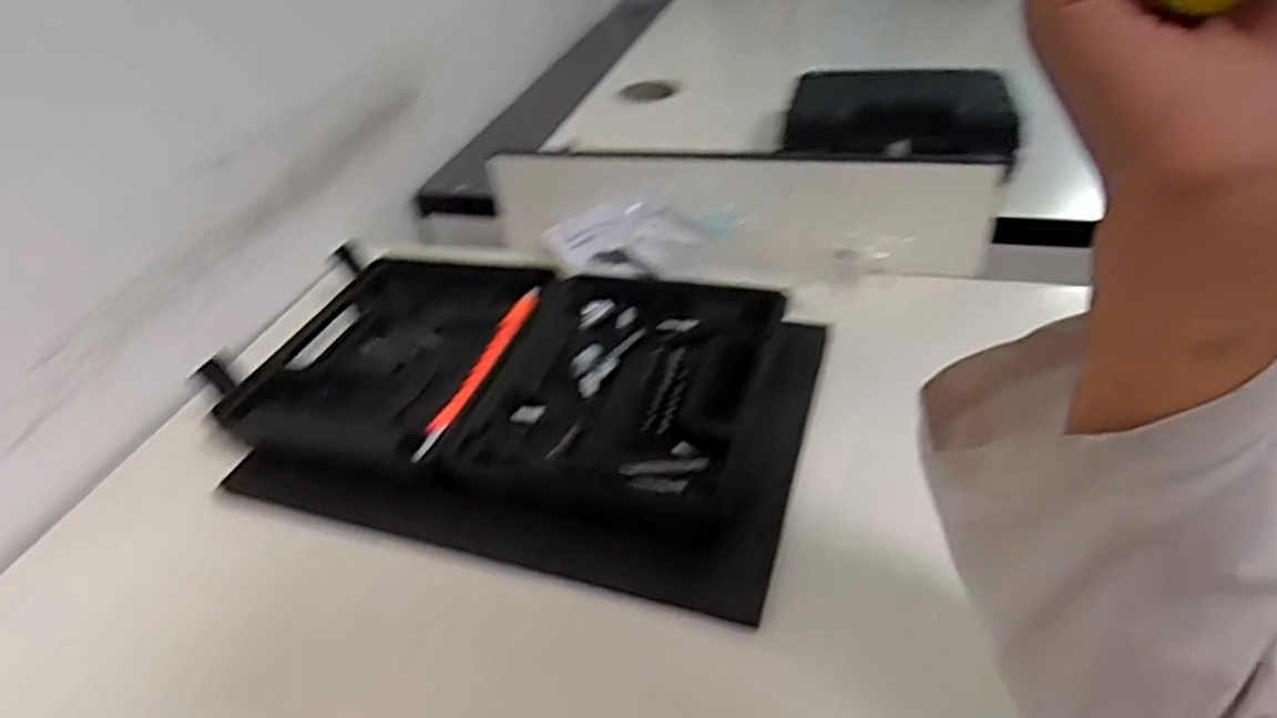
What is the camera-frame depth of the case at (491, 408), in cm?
51.0
